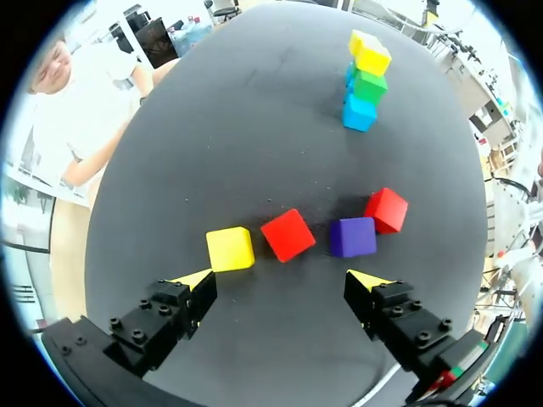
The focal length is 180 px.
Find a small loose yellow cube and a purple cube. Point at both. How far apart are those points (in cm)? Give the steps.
Small loose yellow cube: at (230, 249), depth ≈ 12.4 cm
Purple cube: at (354, 238), depth ≈ 12.8 cm
Offset in the image plane ≈ 9.3 cm
Depth offset = 12.8 − 12.4 = 0.4 cm
Straight-line distance = √(offset in the image plane² + depth offset²) = √(9.3² + 0.4²) = 9.3 cm
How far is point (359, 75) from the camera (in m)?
0.138
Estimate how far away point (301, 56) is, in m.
0.215
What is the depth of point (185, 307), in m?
0.062
